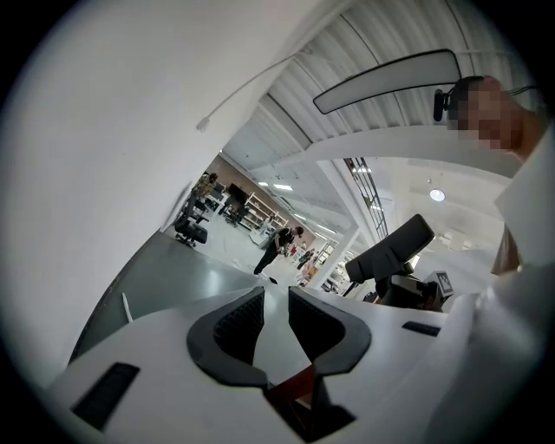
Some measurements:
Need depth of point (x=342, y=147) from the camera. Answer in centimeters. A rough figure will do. Approx. 151 centimeters.
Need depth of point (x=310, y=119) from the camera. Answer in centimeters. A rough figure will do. Approx. 159 centimeters.
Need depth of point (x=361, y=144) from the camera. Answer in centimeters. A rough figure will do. Approx. 127 centimeters.
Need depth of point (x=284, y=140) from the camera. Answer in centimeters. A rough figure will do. Approx. 255 centimeters.
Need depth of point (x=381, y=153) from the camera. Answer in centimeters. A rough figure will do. Approx. 107 centimeters.
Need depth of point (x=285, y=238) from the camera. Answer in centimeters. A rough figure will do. Approx. 306 centimeters.
